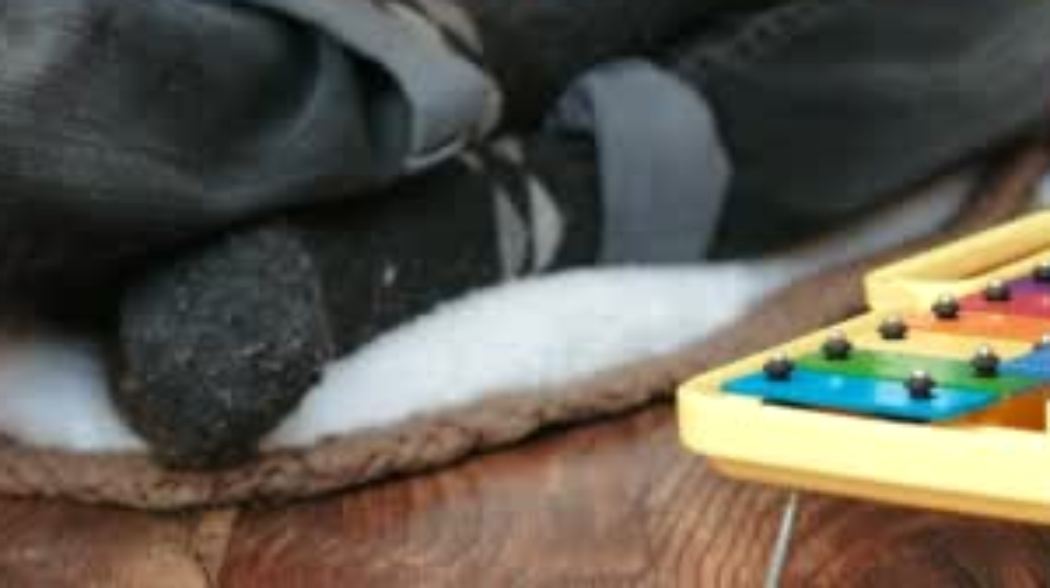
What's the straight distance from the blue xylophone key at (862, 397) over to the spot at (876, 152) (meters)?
About 0.303 m.
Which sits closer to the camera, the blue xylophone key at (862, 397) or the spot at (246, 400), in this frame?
The blue xylophone key at (862, 397).
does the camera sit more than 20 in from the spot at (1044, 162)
Yes.
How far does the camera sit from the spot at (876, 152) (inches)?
Maybe 42.6 in.
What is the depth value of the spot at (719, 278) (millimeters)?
Roughly 1044 mm from the viewpoint.
